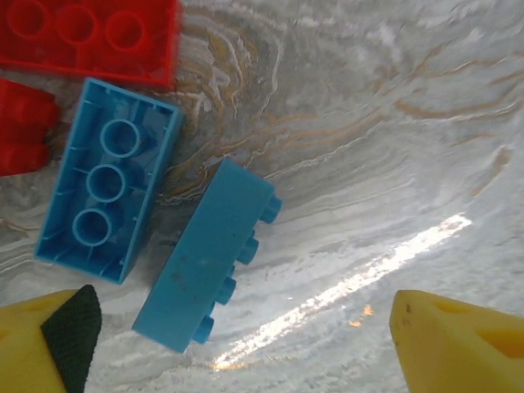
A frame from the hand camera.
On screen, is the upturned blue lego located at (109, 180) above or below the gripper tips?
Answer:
above
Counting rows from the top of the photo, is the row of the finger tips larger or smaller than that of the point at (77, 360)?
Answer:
smaller
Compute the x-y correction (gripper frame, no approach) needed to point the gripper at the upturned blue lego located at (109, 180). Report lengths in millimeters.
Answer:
47 left, then 16 up
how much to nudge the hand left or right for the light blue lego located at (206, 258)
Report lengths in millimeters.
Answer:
11 left
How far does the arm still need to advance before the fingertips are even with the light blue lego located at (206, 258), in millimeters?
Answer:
23
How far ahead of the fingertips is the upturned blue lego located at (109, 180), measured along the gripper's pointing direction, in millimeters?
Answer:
44
